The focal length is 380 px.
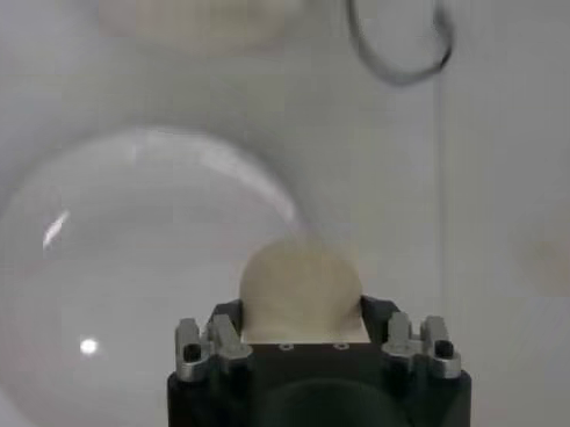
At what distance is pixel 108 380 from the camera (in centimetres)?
36.9

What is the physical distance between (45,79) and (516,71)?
2.042 feet

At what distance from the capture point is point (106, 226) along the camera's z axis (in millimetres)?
372

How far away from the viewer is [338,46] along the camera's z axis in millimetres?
477

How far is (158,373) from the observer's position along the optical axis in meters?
0.386

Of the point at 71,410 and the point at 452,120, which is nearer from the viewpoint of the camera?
the point at 71,410

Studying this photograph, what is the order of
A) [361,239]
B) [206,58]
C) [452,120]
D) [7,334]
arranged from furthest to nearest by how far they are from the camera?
[452,120]
[361,239]
[206,58]
[7,334]

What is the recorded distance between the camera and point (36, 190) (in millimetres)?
339

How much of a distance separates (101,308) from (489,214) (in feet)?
1.696

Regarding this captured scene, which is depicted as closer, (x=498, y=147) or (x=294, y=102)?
(x=294, y=102)

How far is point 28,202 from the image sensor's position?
33.8 centimetres

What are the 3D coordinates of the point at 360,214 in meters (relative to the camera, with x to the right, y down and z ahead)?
(0.095, 0.001, 0.480)

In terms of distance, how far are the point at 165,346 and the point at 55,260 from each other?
135mm

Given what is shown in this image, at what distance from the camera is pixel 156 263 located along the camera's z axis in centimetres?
38.9

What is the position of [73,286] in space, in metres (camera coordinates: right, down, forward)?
(-0.201, 0.069, 0.361)

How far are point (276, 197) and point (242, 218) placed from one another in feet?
0.144

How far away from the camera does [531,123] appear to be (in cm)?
58.4

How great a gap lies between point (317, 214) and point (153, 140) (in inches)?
7.88

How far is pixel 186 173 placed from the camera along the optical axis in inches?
15.53

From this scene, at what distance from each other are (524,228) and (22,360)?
653 mm

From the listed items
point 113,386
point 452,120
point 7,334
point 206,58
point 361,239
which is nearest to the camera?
point 7,334

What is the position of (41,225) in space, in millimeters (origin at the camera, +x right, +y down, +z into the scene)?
(-222, 11, 347)

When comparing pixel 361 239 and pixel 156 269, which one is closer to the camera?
pixel 156 269
